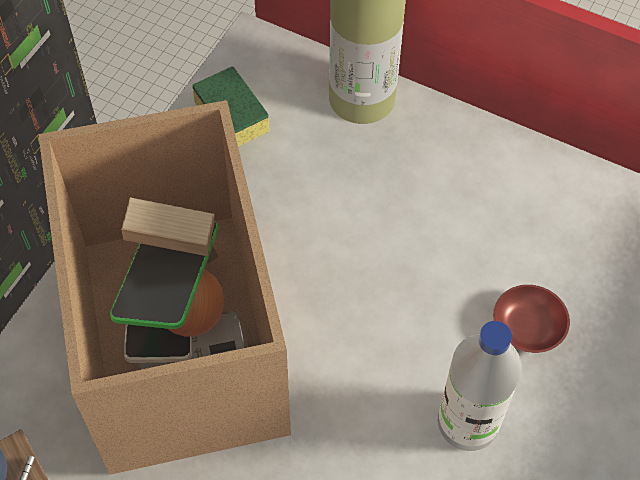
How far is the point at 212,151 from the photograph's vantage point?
4.079 feet

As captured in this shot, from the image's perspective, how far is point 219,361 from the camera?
1033 millimetres

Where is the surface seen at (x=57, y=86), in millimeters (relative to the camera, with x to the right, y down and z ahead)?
(-439, -257, 1866)

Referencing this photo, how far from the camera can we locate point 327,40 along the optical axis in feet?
5.223

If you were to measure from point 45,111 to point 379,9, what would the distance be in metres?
0.799

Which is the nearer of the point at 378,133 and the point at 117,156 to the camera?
the point at 117,156

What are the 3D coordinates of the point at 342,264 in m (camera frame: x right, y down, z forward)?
(0.027, 0.029, 1.339)

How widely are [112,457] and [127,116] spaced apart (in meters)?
1.266

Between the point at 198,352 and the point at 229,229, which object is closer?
the point at 198,352

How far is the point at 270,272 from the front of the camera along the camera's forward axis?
1.333m

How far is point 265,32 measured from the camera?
1.526 meters

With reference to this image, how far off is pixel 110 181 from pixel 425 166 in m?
0.404

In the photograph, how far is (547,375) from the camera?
1.266 meters

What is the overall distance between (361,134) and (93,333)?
1.444ft

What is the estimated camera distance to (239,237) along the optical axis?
128.8 cm

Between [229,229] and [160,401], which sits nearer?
[160,401]

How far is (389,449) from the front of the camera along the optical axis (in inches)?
48.03
